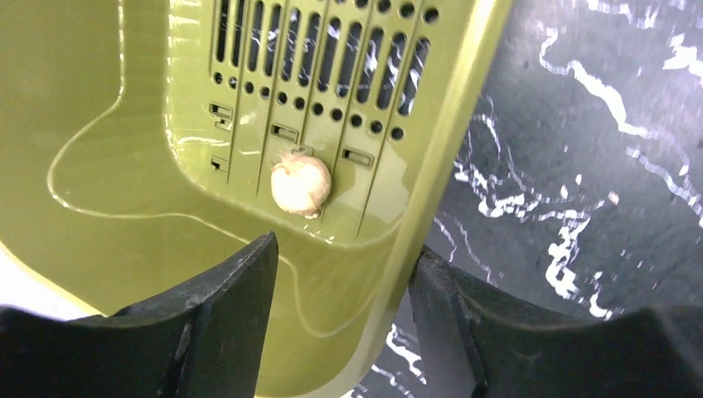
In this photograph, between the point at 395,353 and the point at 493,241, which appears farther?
the point at 395,353

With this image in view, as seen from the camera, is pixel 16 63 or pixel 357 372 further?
pixel 16 63

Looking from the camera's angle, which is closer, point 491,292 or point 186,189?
point 491,292

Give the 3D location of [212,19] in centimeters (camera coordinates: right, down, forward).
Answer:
(-10.5, -14.5, 28.1)

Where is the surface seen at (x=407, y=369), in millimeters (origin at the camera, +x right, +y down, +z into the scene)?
(59, 157, 336)

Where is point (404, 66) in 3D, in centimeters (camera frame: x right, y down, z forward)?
(3.9, -9.0, 23.7)

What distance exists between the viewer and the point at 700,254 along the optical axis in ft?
0.724

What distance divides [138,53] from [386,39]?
0.651ft

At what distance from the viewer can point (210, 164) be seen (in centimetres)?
31.5

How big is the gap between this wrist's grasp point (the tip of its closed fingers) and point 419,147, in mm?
122

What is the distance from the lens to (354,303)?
21.1cm

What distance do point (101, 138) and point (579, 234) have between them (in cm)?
35.3

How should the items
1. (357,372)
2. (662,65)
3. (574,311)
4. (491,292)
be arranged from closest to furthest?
(491,292) < (357,372) < (662,65) < (574,311)

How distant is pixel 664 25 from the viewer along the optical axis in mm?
196

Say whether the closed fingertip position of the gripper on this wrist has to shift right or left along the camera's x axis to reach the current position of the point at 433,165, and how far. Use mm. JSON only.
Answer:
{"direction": "right", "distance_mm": 28}

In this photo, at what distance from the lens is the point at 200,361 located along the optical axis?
0.077m

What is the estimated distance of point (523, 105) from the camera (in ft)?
0.767

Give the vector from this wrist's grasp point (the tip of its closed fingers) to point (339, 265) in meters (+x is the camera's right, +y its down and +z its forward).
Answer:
(-0.002, 0.027, 0.109)

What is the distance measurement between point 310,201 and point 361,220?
43mm

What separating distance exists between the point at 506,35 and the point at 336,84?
11.5 centimetres

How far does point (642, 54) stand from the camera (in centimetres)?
20.3

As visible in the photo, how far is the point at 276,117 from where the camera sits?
284 millimetres

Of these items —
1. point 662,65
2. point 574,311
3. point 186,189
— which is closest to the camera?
point 662,65

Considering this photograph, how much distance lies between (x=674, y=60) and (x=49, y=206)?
38.3cm

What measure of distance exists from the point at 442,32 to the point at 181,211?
9.15 inches

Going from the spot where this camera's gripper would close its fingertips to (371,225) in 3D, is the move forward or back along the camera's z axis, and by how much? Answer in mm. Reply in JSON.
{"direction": "forward", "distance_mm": 123}

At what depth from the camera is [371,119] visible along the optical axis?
9.92 inches
